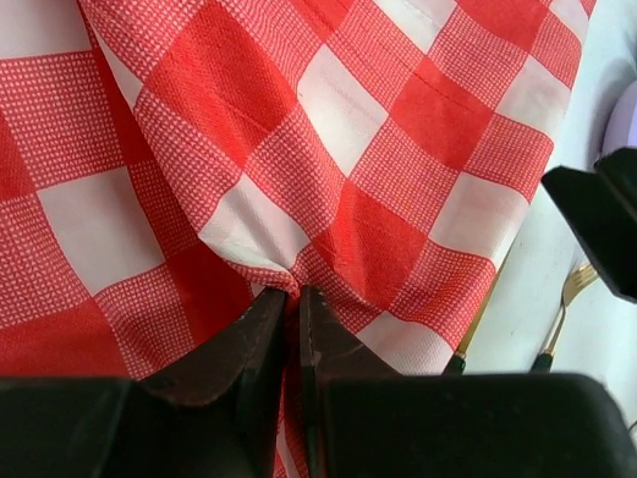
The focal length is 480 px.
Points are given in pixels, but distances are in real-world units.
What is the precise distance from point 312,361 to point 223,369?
0.016 metres

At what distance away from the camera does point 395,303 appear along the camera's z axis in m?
0.153

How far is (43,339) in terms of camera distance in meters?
0.125

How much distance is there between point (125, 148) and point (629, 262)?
10.08 inches

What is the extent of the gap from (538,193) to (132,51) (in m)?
0.295

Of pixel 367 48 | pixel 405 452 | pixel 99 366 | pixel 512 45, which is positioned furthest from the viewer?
pixel 512 45

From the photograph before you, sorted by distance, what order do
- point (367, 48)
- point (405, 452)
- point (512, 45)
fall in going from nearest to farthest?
point (405, 452) → point (367, 48) → point (512, 45)

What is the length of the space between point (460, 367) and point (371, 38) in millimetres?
197

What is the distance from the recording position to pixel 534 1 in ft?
0.618

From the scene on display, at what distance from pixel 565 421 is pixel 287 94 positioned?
4.50 inches

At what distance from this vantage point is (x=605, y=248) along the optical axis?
25.9 cm

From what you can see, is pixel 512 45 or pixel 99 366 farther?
pixel 512 45

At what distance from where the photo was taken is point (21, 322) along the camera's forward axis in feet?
0.400

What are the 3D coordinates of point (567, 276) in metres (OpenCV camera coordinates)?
(0.203, 0.031, 0.386)

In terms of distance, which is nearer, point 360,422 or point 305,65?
point 360,422

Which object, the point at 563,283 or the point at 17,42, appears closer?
the point at 17,42

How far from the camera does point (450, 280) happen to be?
155 mm

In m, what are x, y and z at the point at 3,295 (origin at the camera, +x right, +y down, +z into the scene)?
(-0.079, 0.014, 0.119)

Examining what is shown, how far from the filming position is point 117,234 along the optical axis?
0.450 ft

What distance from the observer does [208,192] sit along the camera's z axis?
0.122 m

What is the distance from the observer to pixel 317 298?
12.7cm

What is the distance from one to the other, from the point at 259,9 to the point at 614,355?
539 millimetres

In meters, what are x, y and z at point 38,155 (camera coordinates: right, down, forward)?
(-0.072, -0.021, 0.122)
